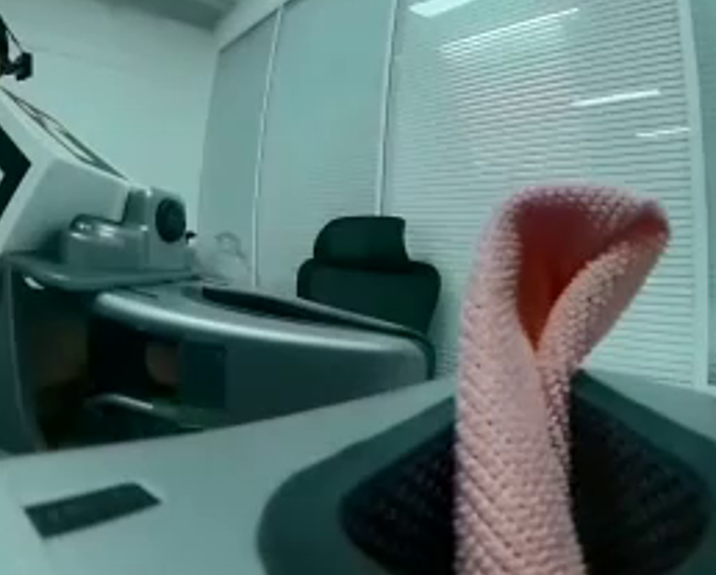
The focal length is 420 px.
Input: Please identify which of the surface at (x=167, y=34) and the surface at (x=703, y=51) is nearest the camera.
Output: the surface at (x=703, y=51)
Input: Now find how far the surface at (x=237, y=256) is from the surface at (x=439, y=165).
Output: ~1.64 metres
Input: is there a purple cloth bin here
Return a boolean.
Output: false
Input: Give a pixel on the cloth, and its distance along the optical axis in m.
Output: (x=525, y=459), 0.07 metres
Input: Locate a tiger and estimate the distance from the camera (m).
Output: tiger not visible
